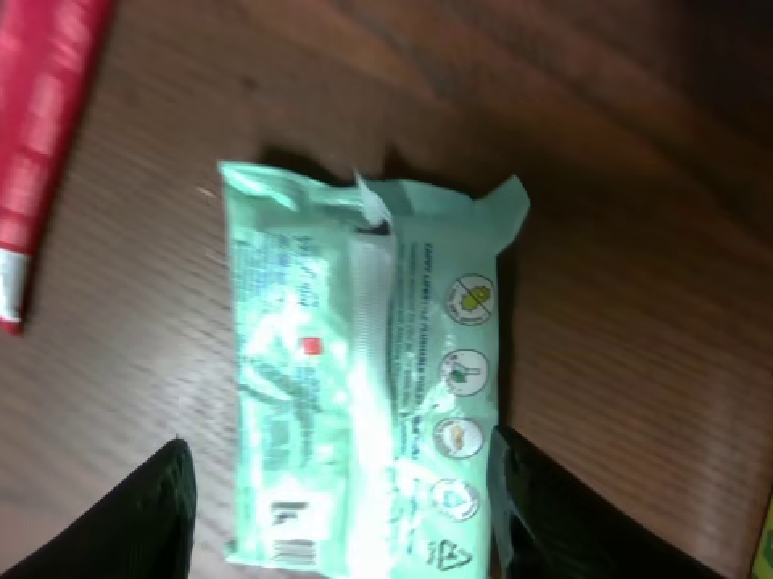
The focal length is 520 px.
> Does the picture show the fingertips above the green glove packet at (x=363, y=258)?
no
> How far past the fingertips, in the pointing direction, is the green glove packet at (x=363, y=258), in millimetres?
54mm
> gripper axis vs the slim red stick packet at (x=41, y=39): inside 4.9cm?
no
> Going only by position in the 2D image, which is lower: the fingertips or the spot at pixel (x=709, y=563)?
the spot at pixel (x=709, y=563)
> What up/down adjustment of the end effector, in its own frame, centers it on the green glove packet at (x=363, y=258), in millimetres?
up: 22mm
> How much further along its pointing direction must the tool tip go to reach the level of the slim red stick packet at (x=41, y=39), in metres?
0.099m
